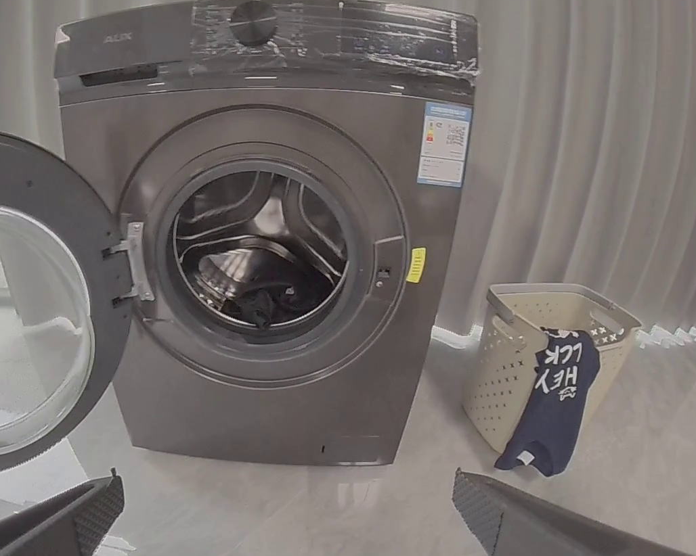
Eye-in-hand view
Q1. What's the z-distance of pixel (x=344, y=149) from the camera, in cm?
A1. Around 46.1 centimeters.

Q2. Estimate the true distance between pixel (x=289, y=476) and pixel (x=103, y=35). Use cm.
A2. Around 84.9 centimeters.

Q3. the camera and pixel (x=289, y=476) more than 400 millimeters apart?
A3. Yes.

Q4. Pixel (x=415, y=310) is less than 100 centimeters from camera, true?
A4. Yes.

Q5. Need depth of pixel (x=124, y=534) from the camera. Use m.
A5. Around 0.459 meters.

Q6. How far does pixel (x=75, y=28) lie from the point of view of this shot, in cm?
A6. Around 33.2 centimeters.

